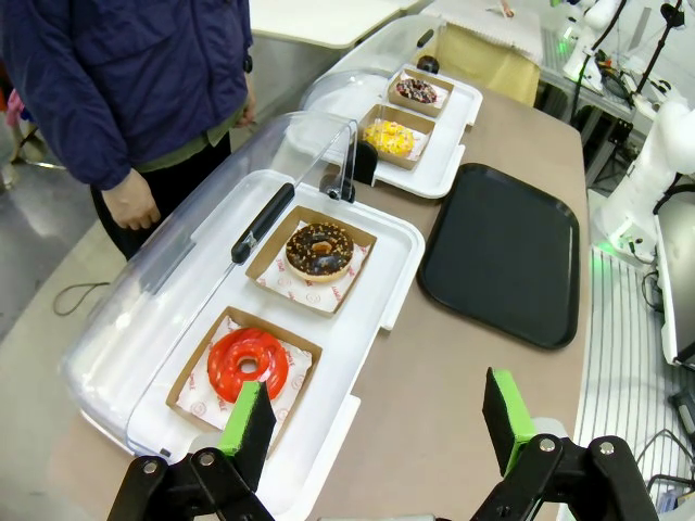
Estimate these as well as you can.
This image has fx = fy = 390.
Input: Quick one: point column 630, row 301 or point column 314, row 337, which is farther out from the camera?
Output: Point column 630, row 301
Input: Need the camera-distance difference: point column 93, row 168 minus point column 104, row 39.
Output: 6.9 centimeters
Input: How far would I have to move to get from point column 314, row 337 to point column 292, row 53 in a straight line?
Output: 228.2 centimeters
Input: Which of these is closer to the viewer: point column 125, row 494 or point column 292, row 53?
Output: Point column 125, row 494
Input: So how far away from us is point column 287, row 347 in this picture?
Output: 45.7 centimeters
